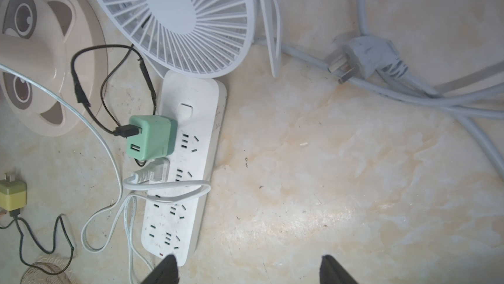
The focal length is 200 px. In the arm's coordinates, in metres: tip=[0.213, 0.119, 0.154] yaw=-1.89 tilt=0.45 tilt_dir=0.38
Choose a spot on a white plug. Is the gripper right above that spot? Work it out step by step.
White plug: at (154, 173)
Going straight down, the gripper lands at: (286, 174)
Offset right in the picture ≈ -0.141 m
Offset up in the picture ≈ 0.002 m
Picture right, in the arm's axes = (cos(yaw), sin(yaw)) = (cos(-1.89), sin(-1.89)) = (-0.314, -0.949)
Picture up, in the arm's axes = (-sin(yaw), cos(yaw)) = (0.949, -0.314)
Move = offset right · picture right + offset up · picture up = -0.141 · (-0.314, -0.949) + 0.002 · (0.949, -0.314) = (0.046, 0.133) m
New position = tip + move = (0.213, 0.119) + (0.046, 0.133) = (0.259, 0.252) m
Distance to move = √(0.046² + 0.133²) = 0.141 m
Lined up (within 0.02 m)? 0.141 ≥ 0.02, so no
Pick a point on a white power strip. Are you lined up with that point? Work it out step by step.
White power strip: at (181, 173)
Going straight down, the gripper lands at: (286, 174)
Offset right in the picture ≈ -0.120 m
Offset up in the picture ≈ -0.002 m
Picture right, in the arm's axes = (cos(yaw), sin(yaw)) = (cos(-1.89), sin(-1.89)) = (-0.314, -0.949)
Picture up, in the arm's axes = (-sin(yaw), cos(yaw)) = (0.949, -0.314)
Move = offset right · picture right + offset up · picture up = -0.120 · (-0.314, -0.949) + (-0.002) · (0.949, -0.314) = (0.036, 0.115) m
New position = tip + move = (0.213, 0.119) + (0.036, 0.115) = (0.249, 0.234) m
Distance to move = √(0.036² + 0.115²) = 0.121 m
Lined up (within 0.02 m)? 0.121 ≥ 0.02, so no
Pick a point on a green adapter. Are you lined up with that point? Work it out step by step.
Green adapter: at (150, 139)
Going straight down, the gripper lands at: (286, 174)
Offset right in the picture ≈ -0.126 m
Offset up in the picture ≈ 0.040 m
Picture right, in the arm's axes = (cos(yaw), sin(yaw)) = (cos(-1.89), sin(-1.89)) = (-0.314, -0.949)
Picture up, in the arm's axes = (-sin(yaw), cos(yaw)) = (0.949, -0.314)
Move = offset right · picture right + offset up · picture up = -0.126 · (-0.314, -0.949) + 0.040 · (0.949, -0.314) = (0.078, 0.107) m
New position = tip + move = (0.213, 0.119) + (0.078, 0.107) = (0.291, 0.226) m
Distance to move = √(0.078² + 0.107²) = 0.132 m
Lined up (within 0.02 m)? 0.132 ≥ 0.02, so no
